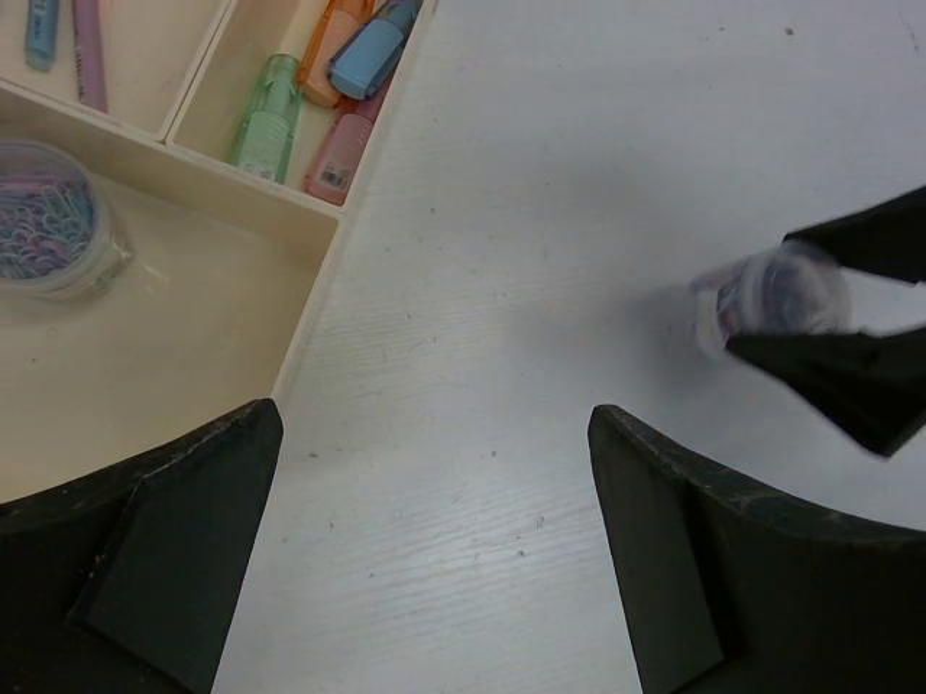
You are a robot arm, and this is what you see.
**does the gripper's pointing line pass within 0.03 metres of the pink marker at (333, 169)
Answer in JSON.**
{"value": false}

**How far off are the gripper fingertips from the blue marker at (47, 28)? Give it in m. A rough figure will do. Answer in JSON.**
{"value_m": 0.28}

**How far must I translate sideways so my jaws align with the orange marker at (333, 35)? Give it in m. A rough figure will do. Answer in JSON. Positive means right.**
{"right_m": -0.06}

